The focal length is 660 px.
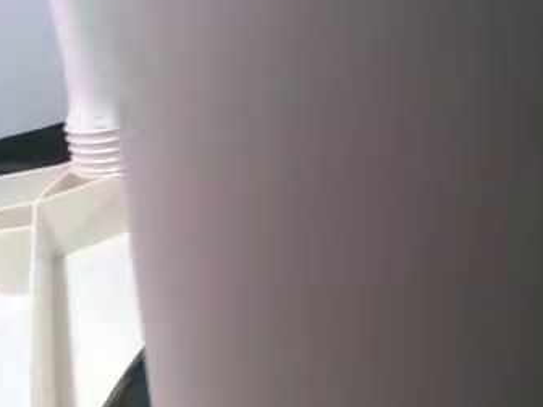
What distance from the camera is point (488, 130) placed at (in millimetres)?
51

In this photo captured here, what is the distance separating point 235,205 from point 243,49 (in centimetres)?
1.3

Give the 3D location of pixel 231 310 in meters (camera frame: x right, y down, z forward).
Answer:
(-0.004, 0.010, 0.059)

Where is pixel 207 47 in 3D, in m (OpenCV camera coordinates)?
(-0.005, -0.013, 0.055)

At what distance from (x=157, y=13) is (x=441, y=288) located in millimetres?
32

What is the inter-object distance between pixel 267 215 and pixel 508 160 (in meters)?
0.020

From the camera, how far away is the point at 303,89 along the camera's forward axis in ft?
0.179

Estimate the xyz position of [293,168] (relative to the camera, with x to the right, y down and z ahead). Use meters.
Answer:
(0.002, -0.003, 0.056)

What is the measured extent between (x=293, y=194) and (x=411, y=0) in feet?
0.059

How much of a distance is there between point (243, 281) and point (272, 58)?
1.9cm

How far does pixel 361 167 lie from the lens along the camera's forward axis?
0.054 m

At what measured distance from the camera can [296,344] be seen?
0.057 metres

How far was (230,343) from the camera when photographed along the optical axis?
0.196 feet

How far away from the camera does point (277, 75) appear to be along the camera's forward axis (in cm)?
5.5

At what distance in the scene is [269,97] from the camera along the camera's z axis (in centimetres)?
5.5

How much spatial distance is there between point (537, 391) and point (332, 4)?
1.46 inches

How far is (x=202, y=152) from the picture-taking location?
2.26 inches

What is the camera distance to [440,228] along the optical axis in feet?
0.173
